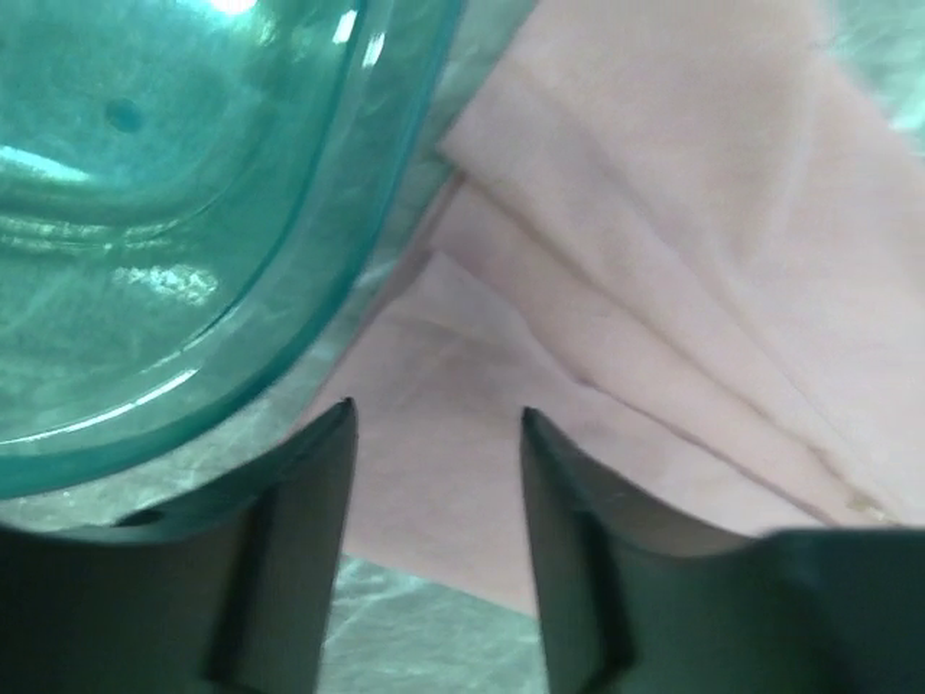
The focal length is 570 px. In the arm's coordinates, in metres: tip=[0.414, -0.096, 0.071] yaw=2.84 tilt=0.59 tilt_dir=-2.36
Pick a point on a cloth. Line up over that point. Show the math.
Cloth: at (675, 242)
Where the gripper would land: (400, 349)
Gap right in the image ≈ 0.097 m
Gap up in the image ≈ 0.035 m
Image right, in the arm's axes = (cos(yaw), sin(yaw)) = (cos(2.84), sin(2.84)) = (-0.955, 0.297)
Image up, in the arm's axes = (-sin(yaw), cos(yaw)) = (-0.297, -0.955)
Move = gap right × image right + gap up × image up = 0.097 × (-0.955, 0.297) + 0.035 × (-0.297, -0.955) = (-0.103, -0.005) m
Target = tip + move = (0.414, -0.096) + (-0.103, -0.005) = (0.311, -0.101) m
Distance to move = √((-0.103)² + (-0.005)²) = 0.103 m
Already lined up (within 0.02 m)? 0.103 ≥ 0.02, so no
